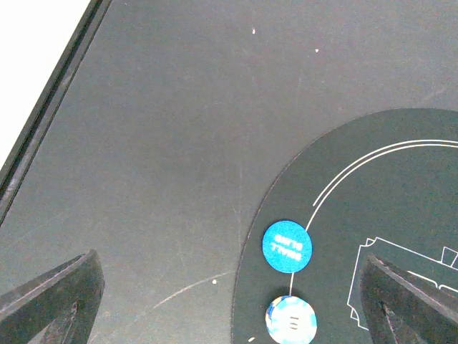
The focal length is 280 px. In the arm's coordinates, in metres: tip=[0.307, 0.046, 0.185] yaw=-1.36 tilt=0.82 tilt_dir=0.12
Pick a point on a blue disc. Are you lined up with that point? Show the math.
Blue disc: pixel (287, 243)
Where the gripper would land if lowered vertically: (213, 279)
Error right in the image ~ 0.069 m
Error up in the image ~ 0.033 m
Image right, in the arm's axes = (cos(yaw), sin(yaw)) = (cos(-1.36), sin(-1.36)) = (0.209, -0.978)
Image up, in the arm's axes = (-sin(yaw), cos(yaw)) = (0.978, 0.209)
Move = error right * image right + error up * image up = 0.069 * (0.209, -0.978) + 0.033 * (0.978, 0.209) = (0.047, -0.061) m
Goal = tip + move = (0.307, 0.046) + (0.047, -0.061) = (0.354, -0.015) m
Length of the move = sqrt(0.047**2 + (-0.061)**2) = 0.077 m
Lined up (within 0.02 m)? 0.077 >= 0.02, so no
